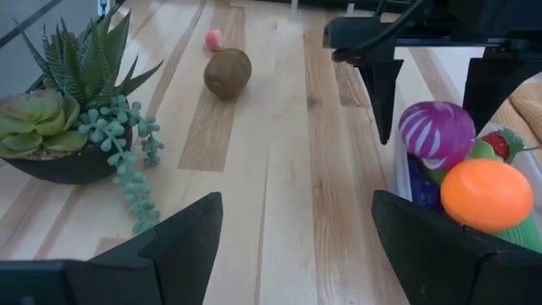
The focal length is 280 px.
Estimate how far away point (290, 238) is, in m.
0.235
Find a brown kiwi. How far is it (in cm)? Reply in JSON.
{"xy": [229, 69], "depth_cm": 31.5}
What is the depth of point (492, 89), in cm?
21.4
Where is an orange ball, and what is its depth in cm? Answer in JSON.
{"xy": [486, 190], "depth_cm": 18.0}
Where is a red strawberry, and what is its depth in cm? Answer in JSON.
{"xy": [494, 138], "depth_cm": 24.7}
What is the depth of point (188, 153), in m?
0.284
